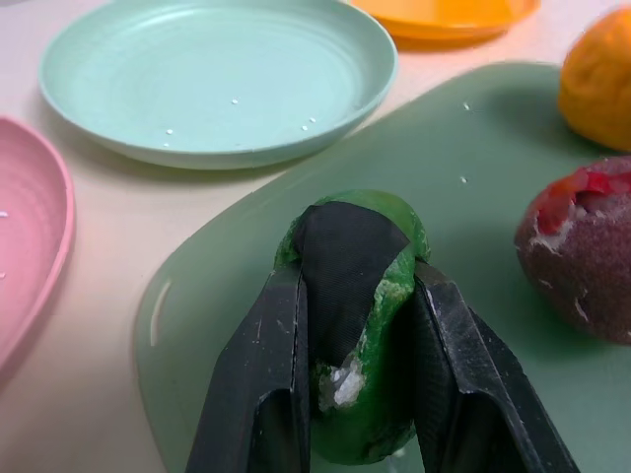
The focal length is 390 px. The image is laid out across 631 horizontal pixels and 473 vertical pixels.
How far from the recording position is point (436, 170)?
0.188 metres

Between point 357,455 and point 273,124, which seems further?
point 273,124

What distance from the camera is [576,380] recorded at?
122 millimetres

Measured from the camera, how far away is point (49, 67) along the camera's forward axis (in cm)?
20.7

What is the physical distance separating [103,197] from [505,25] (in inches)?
11.32

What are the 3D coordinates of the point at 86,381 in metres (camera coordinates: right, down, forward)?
(-0.072, 0.046, 0.121)

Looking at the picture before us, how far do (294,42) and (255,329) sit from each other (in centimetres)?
25.2

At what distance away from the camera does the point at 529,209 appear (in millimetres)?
123

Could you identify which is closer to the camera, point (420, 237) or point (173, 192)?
point (420, 237)

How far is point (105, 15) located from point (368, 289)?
275mm

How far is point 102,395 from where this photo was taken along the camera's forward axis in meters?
0.119

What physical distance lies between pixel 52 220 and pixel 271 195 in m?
0.088

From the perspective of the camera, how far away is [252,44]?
265mm

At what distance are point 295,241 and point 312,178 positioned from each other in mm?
97

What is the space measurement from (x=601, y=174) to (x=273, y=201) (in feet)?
0.388

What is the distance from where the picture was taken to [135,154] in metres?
0.172

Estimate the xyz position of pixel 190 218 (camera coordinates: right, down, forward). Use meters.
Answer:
(-0.053, -0.009, 0.167)

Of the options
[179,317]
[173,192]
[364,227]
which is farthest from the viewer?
[173,192]

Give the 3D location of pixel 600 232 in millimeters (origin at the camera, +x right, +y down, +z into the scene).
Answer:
(76, -2, 102)

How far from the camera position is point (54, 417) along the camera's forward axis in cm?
11.5

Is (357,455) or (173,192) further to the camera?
(173,192)

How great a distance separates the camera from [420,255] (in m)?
0.091

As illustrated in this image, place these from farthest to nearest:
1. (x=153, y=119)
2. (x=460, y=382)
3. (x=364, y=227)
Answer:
(x=153, y=119) → (x=364, y=227) → (x=460, y=382)
